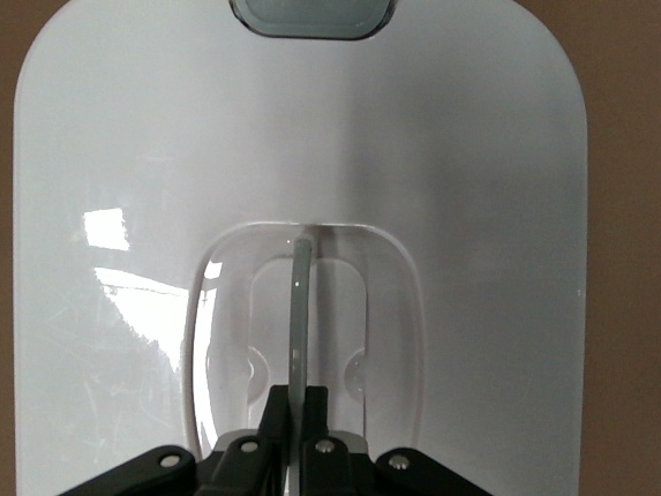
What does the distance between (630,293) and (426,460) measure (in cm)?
29.7

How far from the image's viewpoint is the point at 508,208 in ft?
0.615

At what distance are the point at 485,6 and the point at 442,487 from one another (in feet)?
0.576

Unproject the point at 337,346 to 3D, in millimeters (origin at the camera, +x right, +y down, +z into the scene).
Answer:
(3, 40, 184)

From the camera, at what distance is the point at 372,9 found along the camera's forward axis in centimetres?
18.0

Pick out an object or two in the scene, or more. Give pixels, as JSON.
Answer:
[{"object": "clear upright handle", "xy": [299, 309]}]

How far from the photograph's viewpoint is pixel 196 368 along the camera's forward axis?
0.185m

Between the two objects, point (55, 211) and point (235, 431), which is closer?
point (235, 431)

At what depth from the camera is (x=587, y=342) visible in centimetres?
33.1

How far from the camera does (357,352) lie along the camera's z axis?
0.184 m

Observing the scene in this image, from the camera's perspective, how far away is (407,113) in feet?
0.600

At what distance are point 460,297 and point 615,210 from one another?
21.6cm

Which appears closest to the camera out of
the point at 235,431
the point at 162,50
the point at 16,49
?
the point at 235,431

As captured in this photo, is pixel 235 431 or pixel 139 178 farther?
pixel 139 178

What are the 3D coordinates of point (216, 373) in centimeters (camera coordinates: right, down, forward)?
(-4.7, 5.2, 18.5)

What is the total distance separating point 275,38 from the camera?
181 mm

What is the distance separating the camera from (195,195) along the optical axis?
18.2 cm

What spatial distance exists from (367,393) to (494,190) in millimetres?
99
